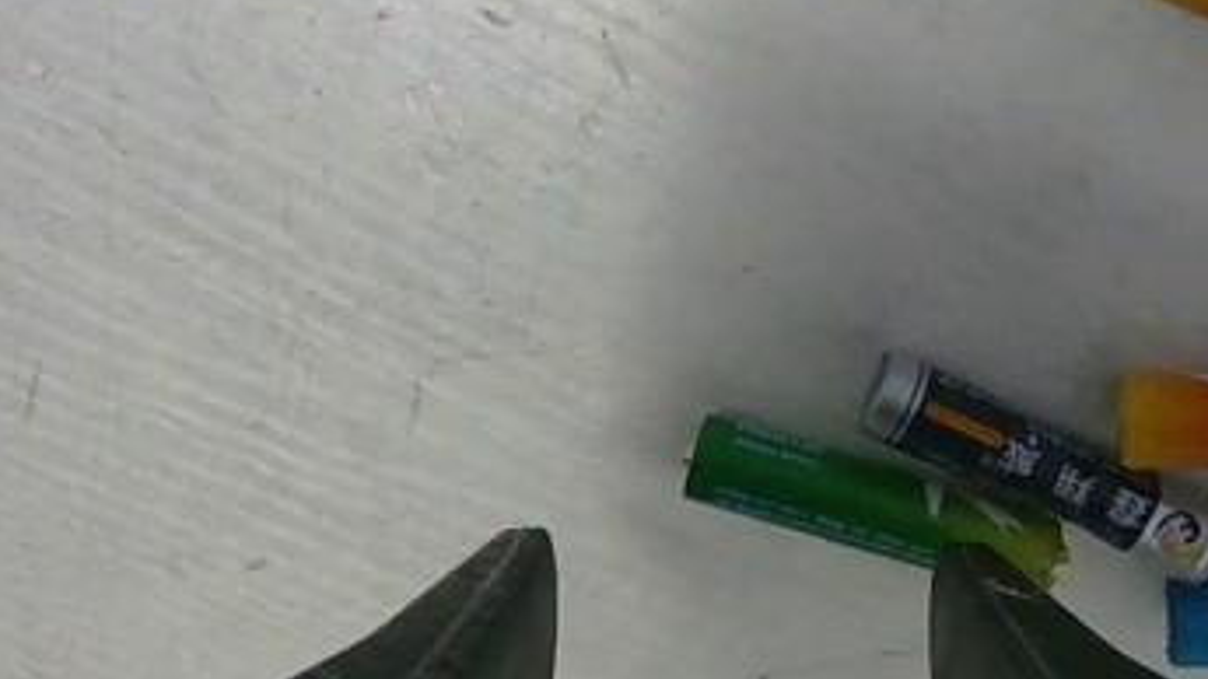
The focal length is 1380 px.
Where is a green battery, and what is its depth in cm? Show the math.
Position in the image: (751, 470)
Edges: (696, 453), (1057, 563)
Span in the image = sqrt((1057 - 696)**2 + (563 - 453)**2) = 377 px
Physical span ~ 4.2 cm
Depth = focal length * physical span / span in the image = 1380 * 4.2 / 377 = 15.4 cm
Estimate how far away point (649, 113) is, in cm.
14.3
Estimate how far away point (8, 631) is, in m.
0.202
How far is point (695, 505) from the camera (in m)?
0.169
